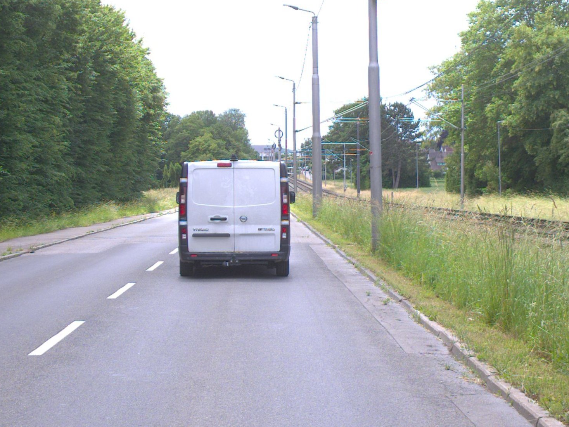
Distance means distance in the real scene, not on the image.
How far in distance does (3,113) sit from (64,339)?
3559cm

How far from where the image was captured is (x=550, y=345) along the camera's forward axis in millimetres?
11024

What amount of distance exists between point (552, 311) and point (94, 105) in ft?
185

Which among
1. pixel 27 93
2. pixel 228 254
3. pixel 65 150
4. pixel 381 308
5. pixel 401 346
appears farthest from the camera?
pixel 65 150

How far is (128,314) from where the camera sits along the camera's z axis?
15391 millimetres

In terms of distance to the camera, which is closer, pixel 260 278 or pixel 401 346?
pixel 401 346

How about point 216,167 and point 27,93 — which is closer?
point 216,167

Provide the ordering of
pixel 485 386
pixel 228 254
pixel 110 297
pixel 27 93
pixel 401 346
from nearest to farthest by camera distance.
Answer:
pixel 485 386 → pixel 401 346 → pixel 110 297 → pixel 228 254 → pixel 27 93

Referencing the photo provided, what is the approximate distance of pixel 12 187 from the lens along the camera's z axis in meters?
50.5

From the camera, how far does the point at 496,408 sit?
9.16 m

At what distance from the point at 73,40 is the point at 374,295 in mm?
42399

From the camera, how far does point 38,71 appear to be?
5235 centimetres

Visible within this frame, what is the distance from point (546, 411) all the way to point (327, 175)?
157 ft

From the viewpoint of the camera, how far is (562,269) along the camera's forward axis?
11807mm

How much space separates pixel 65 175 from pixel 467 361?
161ft

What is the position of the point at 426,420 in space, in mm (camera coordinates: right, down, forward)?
(930, 1346, 8703)

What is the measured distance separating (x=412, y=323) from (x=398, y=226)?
1002cm

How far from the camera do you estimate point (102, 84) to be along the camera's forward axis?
69056 mm

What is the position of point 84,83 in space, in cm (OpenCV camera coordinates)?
(-976, -632, 6484)

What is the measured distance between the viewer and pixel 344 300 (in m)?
17.7

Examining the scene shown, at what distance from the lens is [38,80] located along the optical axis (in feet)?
172

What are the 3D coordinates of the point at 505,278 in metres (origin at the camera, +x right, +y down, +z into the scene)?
(2.26, 0.66, 13.63)

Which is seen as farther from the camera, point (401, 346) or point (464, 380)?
point (401, 346)
